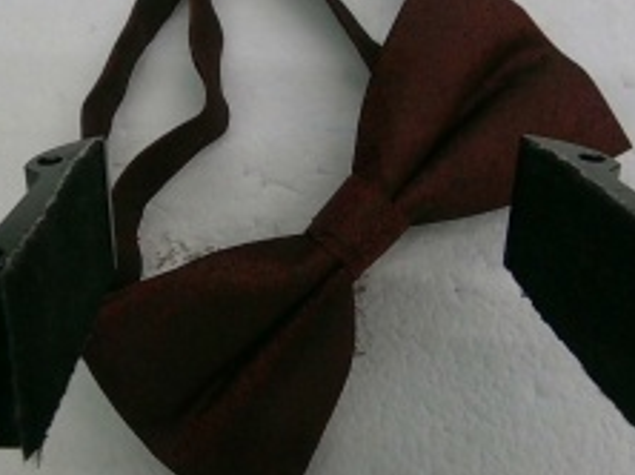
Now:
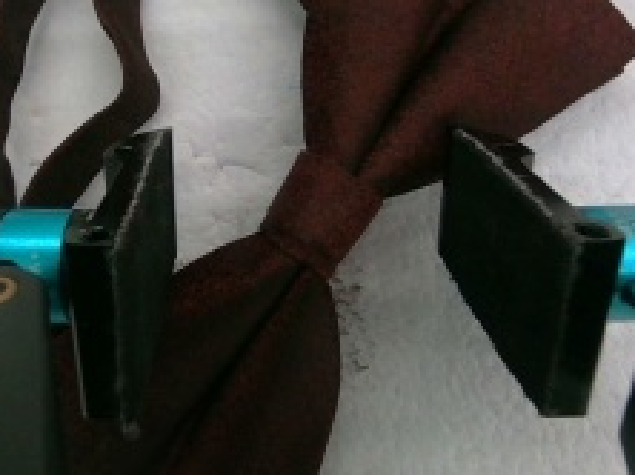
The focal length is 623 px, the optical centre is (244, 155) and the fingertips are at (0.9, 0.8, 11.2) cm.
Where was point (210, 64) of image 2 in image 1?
[267, 104]
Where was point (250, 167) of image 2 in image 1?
[288, 187]
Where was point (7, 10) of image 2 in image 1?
[123, 46]
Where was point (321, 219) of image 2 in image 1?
[360, 230]
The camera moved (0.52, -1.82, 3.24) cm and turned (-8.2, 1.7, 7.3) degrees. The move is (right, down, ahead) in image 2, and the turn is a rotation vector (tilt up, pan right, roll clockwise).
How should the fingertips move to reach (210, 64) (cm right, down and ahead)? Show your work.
Match in image 1: (267, 104)
Lens distortion: small
Without the rotation = (267, 104) rotated by (8.2, -1.7, -7.3) degrees = (236, 11)
Disparity in y = 11 − 64 = -53 px
Pixels from centre = 11 − 155 = -144 px
Depth = (focal length × move down − pixels from centre × move ahead) ÷ disparity = (623 × (-1.82) − (-144) × 3.24) ÷ (-53) = (-1133.86 − (-466.56)) ÷ (-53) = -667.3 ÷ (-53) = 12.6 cm
Right of the camera = (x − centre x) × depth ÷ focal length = (210 − 244) × 12.6 ÷ 623 = -0.7 cm
Down from the camera = (y − centre y) × depth ÷ focal length = (64 − 155) × 12.6 ÷ 623 = -1.8 cm
From the fingertips = (right, down, depth) − fingertips = (-0.7, -1.8, 12.6) − (0.9, 0.8, 11.2) = (-1.6, -2.6, 1.4) cm
Between the fingers? no
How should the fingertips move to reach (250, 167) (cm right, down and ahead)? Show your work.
Match in image 1: (288, 187)
Lens distortion: small
Without the rotation = (288, 187) rotated by (8.2, -1.7, -7.3) degrees = (268, 93)
Disparity in y = 93 − 167 = -74 px
Pixels from centre = 93 − 155 = -62 px
Depth = (focal length × move down − pixels from centre × move ahead) ÷ disparity = (623 × (-1.82) − (-62) × 3.24) ÷ (-74) = (-1133.86 − (-200.88)) ÷ (-74) = -932.98 ÷ (-74) = 12.6 cm
Right of the camera = (x − centre x) × depth ÷ focal length = (250 − 244) × 12.6 ÷ 623 = 0.1 cm
Down from the camera = (y − centre y) × depth ÷ focal length = (167 − 155) × 12.6 ÷ 623 = 0.2 cm
From the fingertips = (right, down, depth) − fingertips = (0.1, 0.2, 12.6) − (0.9, 0.8, 11.2) = (-0.8, -0.6, 1.4) cm
Between the fingers? maybe
